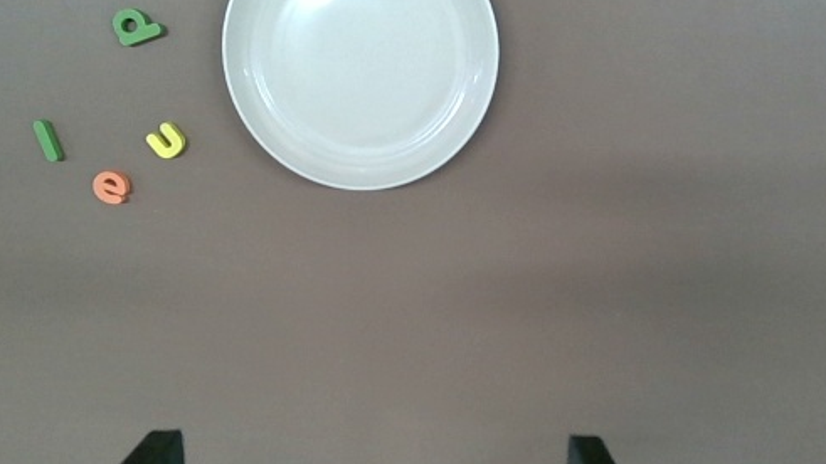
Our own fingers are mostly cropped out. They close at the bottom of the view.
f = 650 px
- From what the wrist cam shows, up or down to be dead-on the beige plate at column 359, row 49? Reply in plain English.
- Move up in the image.
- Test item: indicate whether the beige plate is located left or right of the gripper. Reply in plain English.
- Left, as far as I can tell.
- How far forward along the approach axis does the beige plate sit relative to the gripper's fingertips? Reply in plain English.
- 344 mm ahead.
